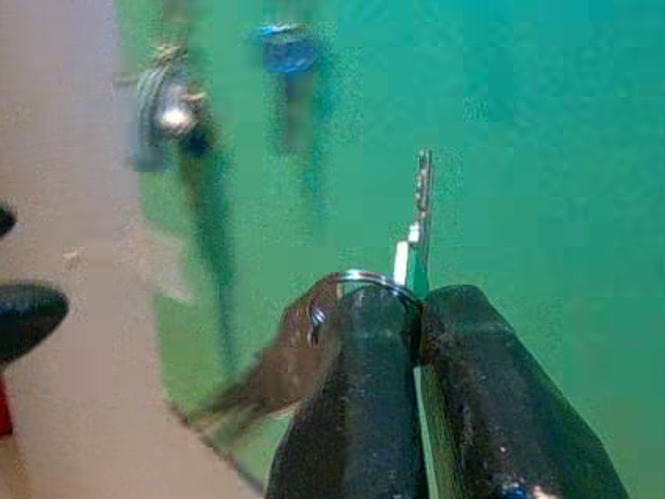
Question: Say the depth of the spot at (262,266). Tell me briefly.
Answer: Roughly 31.2cm.

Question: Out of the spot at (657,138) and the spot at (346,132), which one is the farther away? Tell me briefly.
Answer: The farther one is the spot at (346,132).

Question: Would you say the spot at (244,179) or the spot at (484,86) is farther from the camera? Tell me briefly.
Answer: The spot at (244,179), by depth.

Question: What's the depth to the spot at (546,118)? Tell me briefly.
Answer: Approximately 17.9cm.

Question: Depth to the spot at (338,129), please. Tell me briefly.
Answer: 24.6cm, roughly.

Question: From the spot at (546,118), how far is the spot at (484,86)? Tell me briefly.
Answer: Approximately 2.4cm.

